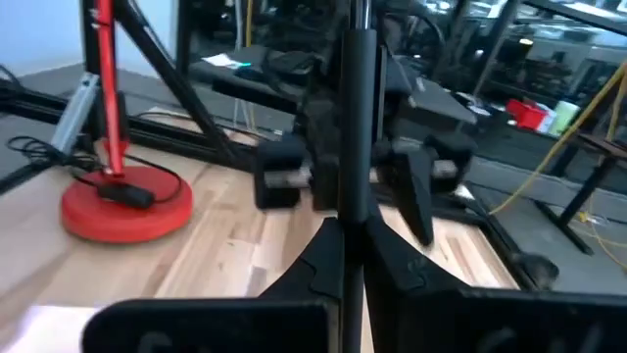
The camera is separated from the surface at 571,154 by 344.8 centimeters.
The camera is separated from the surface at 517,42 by 327.0 centimeters.
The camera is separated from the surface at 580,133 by 237.2 centimeters.
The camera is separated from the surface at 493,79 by 343.7 centimeters.
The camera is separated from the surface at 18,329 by 26.4 centimeters.
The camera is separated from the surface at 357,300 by 9.2 centimeters.
